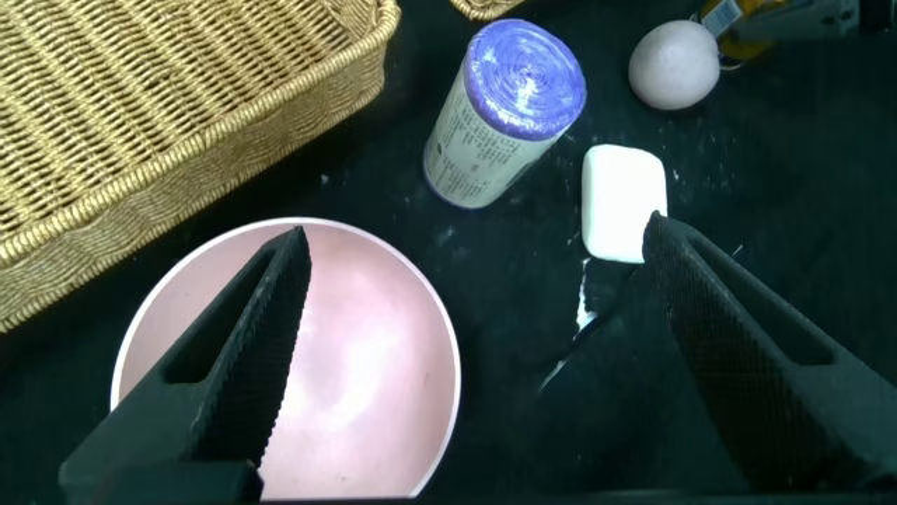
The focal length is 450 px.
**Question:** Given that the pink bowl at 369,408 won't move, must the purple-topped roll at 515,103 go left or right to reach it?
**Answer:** left

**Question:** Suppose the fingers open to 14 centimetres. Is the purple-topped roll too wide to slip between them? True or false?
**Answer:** false

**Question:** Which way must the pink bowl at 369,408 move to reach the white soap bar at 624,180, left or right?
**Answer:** right

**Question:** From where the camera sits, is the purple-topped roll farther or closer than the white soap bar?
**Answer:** closer

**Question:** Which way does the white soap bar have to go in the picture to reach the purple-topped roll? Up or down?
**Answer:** up

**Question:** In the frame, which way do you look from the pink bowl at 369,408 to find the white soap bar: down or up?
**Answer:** up

